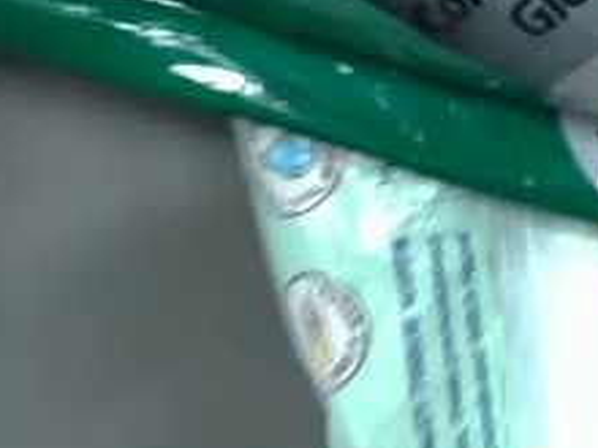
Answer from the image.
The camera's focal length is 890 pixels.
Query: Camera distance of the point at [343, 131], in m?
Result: The camera is 0.086 m from the point at [343, 131].
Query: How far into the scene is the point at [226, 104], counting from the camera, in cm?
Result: Its depth is about 8.9 cm.
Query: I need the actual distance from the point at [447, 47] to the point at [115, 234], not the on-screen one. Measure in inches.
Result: Somewhere around 2.6 in.
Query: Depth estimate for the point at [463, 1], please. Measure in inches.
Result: Approximately 2.6 in.
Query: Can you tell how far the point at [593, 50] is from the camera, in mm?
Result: Looks like 66 mm.
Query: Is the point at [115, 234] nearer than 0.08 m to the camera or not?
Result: No
